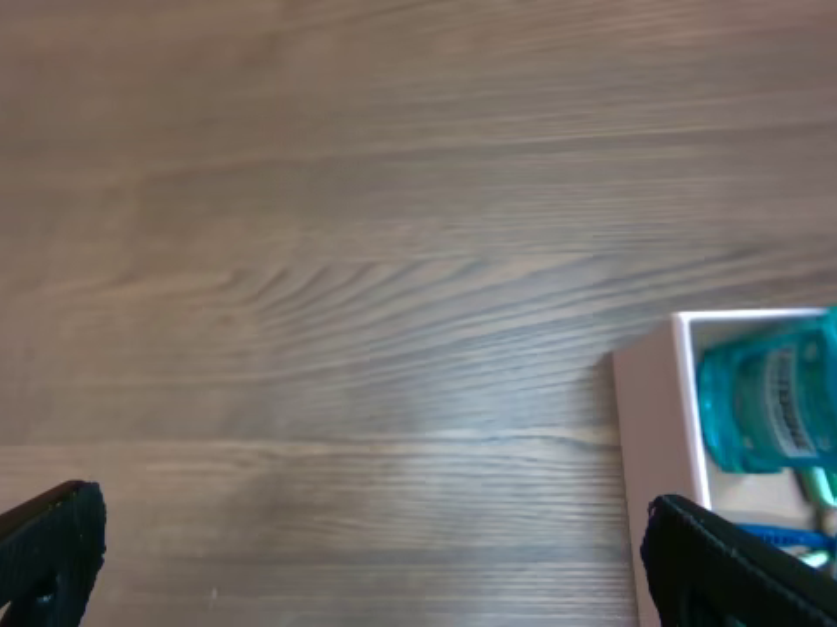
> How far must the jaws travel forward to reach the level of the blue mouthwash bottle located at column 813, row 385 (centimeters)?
Approximately 14.8 centimeters.
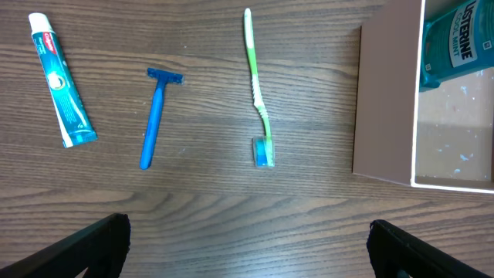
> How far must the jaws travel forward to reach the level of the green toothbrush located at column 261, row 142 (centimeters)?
Approximately 18.6 centimeters.
